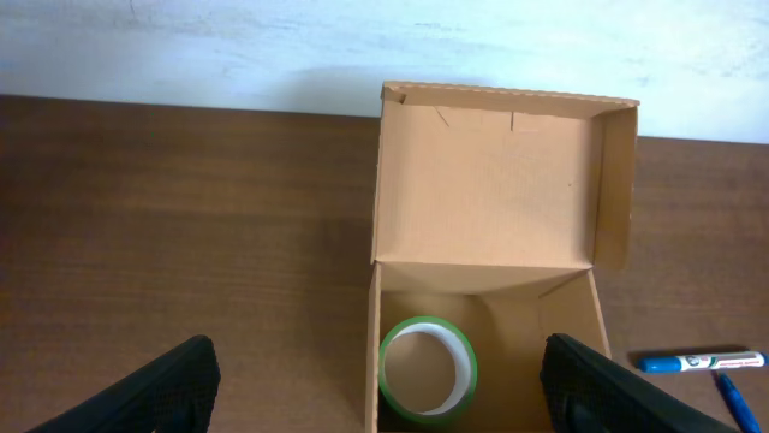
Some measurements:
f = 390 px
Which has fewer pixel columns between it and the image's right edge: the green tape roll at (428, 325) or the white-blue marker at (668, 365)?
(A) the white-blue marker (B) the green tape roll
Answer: A
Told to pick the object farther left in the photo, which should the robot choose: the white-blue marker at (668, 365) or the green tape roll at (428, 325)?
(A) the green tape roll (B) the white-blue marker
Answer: A
